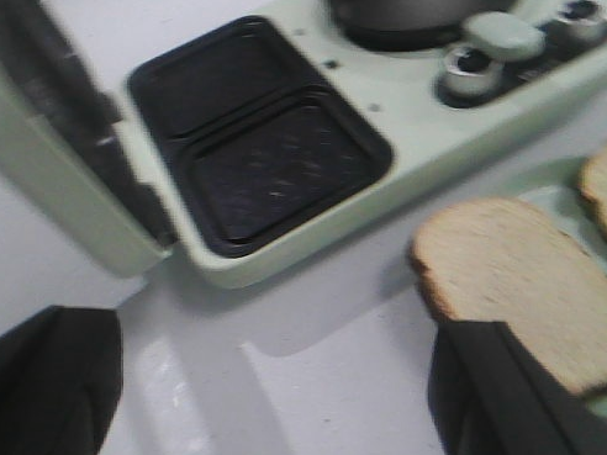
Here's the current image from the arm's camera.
**Question:** is pixel [576, 429] nearer to camera compared to pixel [586, 163]
True or false?
**Answer:** True

**Question:** Given pixel [221, 223] and pixel [273, 14], return the one farther from the camera. Tell me briefly.
**Answer:** Pixel [273, 14], it's more distant.

**Question:** Tell me how far into the scene pixel [237, 327] sits, measured from the camera. (Unit: mm) Tell me briefly.
**Answer:** The camera is 410 mm from pixel [237, 327].

**Question:** How far off is pixel [302, 252] from whoever took this picture? (Unit: mm) Tell me briefly.
**Answer:** It's roughly 392 mm from the lens.

